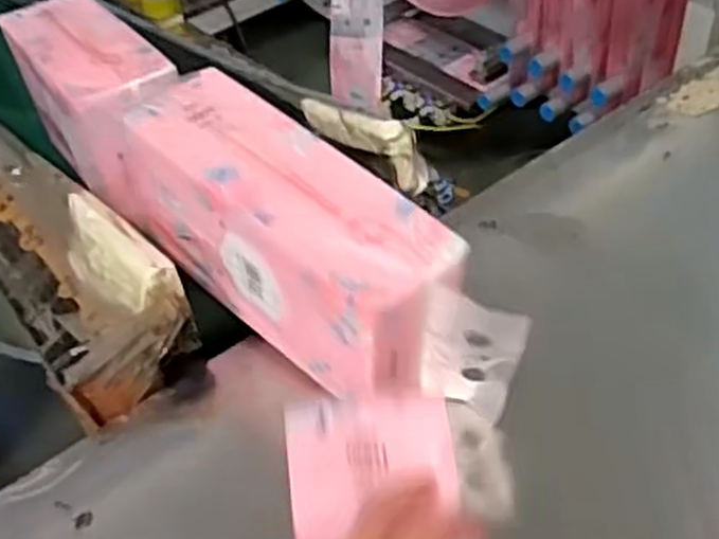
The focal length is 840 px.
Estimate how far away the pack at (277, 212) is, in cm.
59.9
